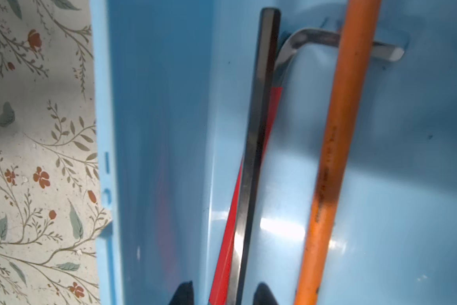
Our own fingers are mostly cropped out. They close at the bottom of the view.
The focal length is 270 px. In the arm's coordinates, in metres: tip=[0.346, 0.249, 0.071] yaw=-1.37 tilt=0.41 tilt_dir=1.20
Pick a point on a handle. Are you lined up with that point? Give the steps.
Handle: pixel (364, 0)
Going straight down, the gripper lands at: (250, 232)
Error right in the image: about 0.040 m
Error up in the image: about 0.095 m
Image right, in the arm's axes = (cos(yaw), sin(yaw)) = (cos(-1.37), sin(-1.37)) = (0.199, -0.980)
Image up, in the arm's axes = (-sin(yaw), cos(yaw)) = (0.980, 0.199)
Move = error right * image right + error up * image up = 0.040 * (0.199, -0.980) + 0.095 * (0.980, 0.199) = (0.101, -0.020) m
Target = tip + move = (0.346, 0.249) + (0.101, -0.020) = (0.447, 0.229) m
Distance to move = sqrt(0.101^2 + (-0.020)^2) = 0.103 m
Lined up (within 0.02 m)? 0.103 >= 0.02, so no
